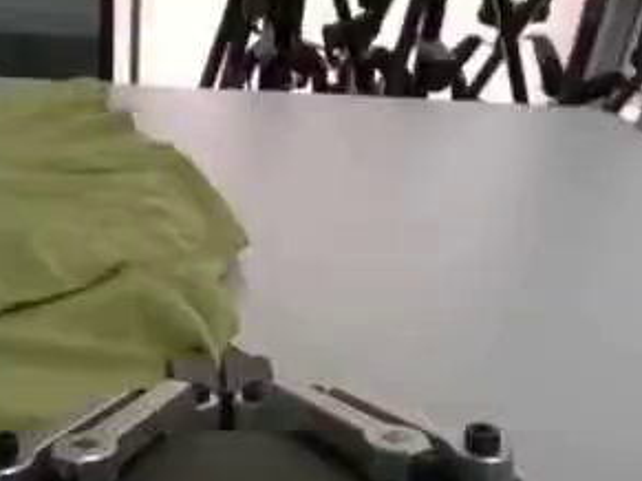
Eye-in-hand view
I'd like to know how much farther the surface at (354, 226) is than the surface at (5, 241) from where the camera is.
65 mm.
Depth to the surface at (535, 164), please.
485 mm.
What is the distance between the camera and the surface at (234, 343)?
286 mm.
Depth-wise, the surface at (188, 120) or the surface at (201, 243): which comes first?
The surface at (201, 243).
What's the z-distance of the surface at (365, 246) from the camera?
367 mm.
